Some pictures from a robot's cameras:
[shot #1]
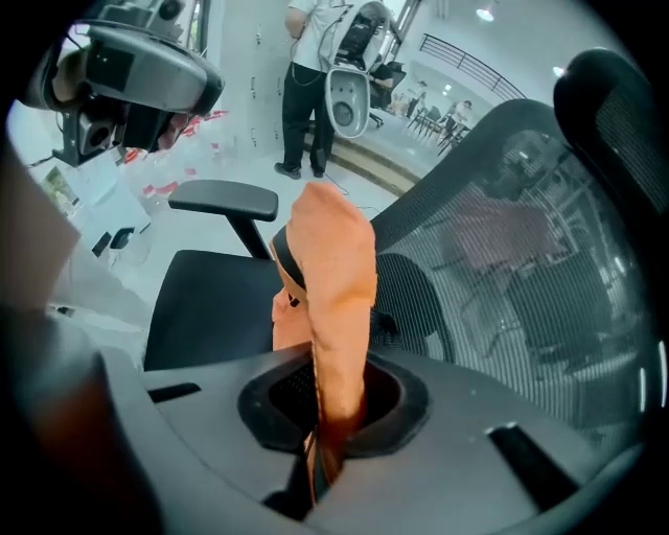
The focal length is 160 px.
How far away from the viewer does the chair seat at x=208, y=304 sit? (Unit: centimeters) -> 31.4
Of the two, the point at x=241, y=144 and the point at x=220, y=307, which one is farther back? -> point at x=241, y=144
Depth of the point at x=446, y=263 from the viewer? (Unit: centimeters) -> 16.6
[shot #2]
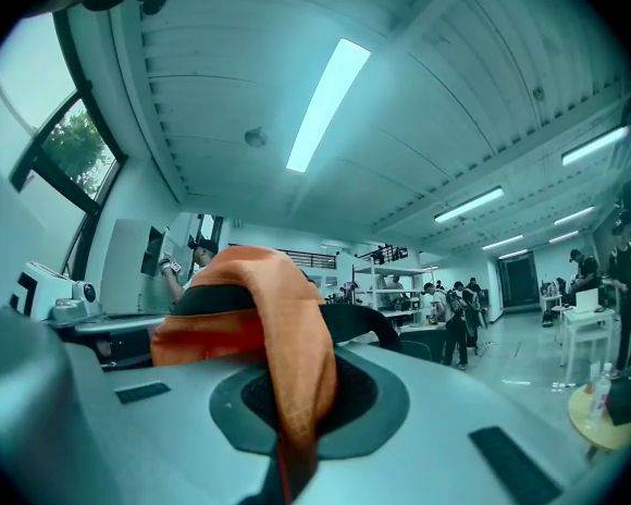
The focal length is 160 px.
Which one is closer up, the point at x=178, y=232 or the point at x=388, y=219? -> point at x=178, y=232
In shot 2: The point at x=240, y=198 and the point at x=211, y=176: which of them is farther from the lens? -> point at x=240, y=198
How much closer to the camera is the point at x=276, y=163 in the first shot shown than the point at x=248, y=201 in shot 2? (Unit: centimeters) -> 139.7
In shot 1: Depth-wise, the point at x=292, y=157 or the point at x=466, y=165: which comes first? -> point at x=466, y=165
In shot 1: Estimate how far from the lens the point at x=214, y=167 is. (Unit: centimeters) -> 108.0
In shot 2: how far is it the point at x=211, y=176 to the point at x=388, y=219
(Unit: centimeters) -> 322.8
